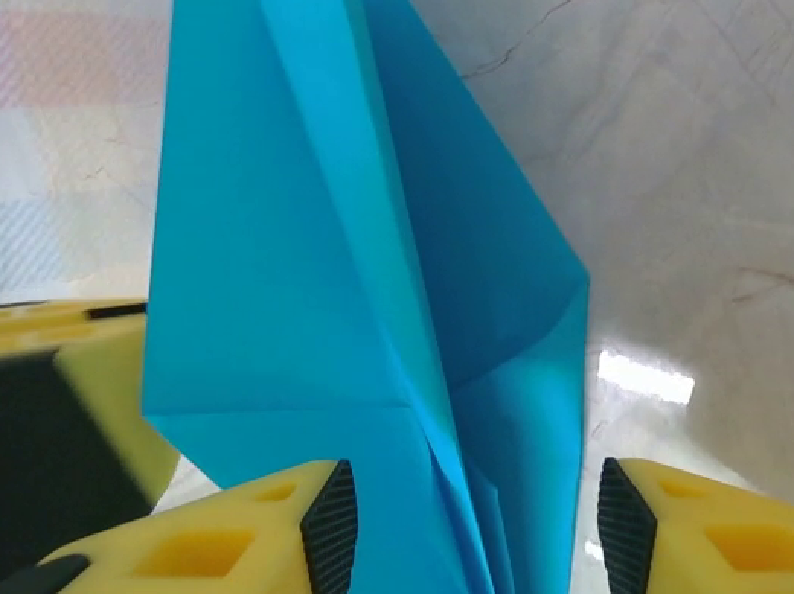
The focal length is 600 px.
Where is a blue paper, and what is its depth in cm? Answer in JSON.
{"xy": [349, 300], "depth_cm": 12.0}
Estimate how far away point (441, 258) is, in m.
0.121
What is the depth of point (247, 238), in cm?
11.7
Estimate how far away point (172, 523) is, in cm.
7.0
